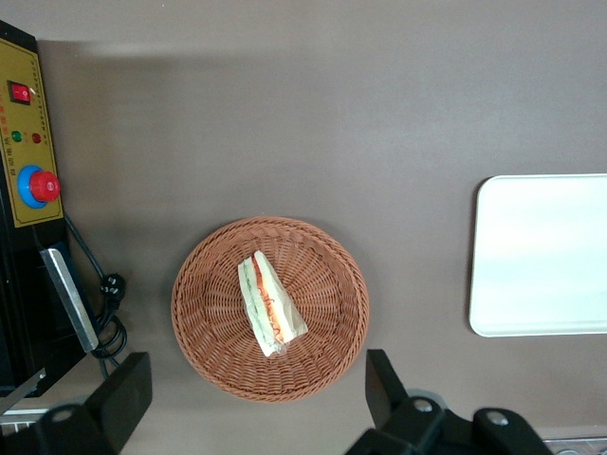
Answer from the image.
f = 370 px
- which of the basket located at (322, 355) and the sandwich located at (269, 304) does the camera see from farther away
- The basket
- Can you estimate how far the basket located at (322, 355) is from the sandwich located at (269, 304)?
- Approximately 15.8 cm
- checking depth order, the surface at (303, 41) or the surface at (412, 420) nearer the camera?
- The surface at (412, 420)
